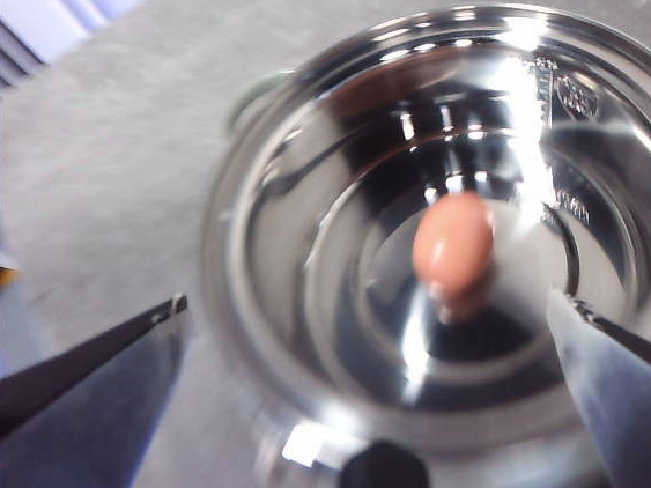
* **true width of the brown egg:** 0.042 meters
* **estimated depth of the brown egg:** 0.275 meters
